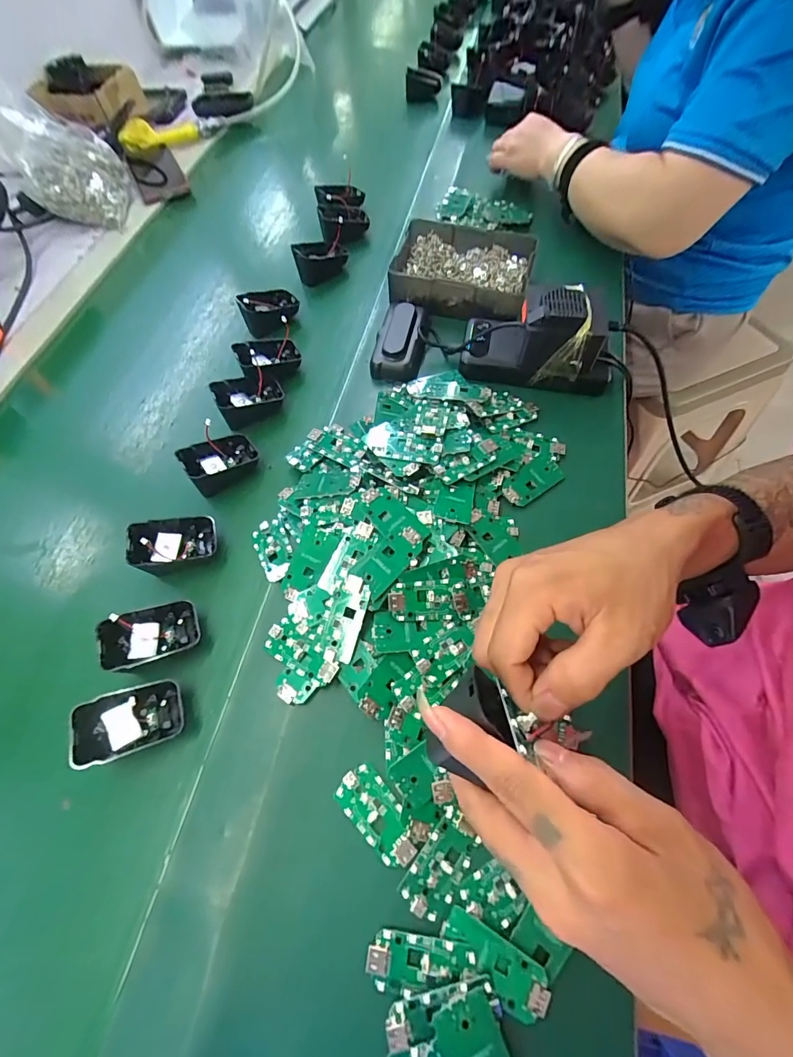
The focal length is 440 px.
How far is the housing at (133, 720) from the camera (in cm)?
31.8
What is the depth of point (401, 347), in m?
0.472
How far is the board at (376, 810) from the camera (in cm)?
29.6
